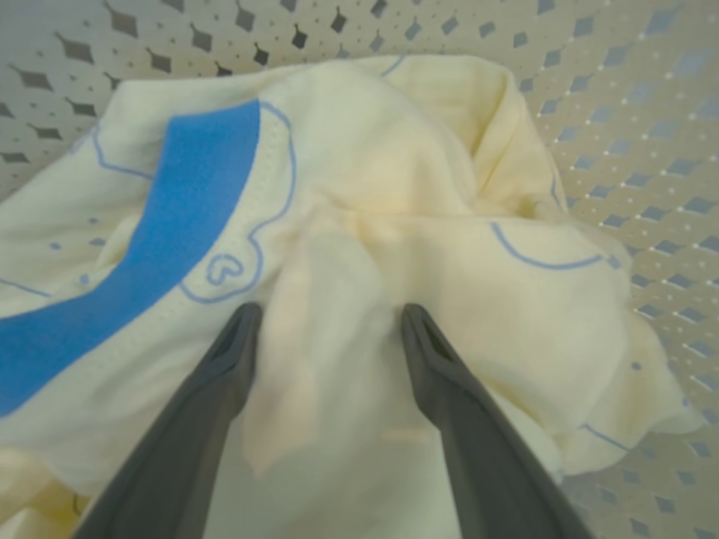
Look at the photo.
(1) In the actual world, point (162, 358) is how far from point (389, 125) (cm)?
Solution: 9.4 centimetres
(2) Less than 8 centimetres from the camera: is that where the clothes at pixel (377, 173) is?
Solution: no
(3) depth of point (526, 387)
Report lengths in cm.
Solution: 11.2 centimetres
